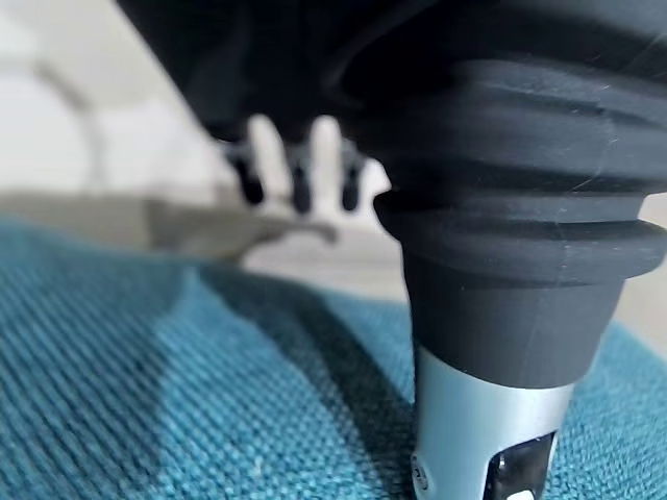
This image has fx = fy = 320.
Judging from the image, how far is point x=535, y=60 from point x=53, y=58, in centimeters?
Roughly 22.7 centimeters.
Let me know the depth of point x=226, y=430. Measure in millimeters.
Depth: 77 millimeters.
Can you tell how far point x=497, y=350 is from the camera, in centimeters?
I'd say 6.0 centimeters.
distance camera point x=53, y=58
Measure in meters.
Its depth is about 0.166 meters.
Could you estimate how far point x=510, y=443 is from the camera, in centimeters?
6.7 centimeters.
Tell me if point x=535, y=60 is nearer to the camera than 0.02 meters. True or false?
False.
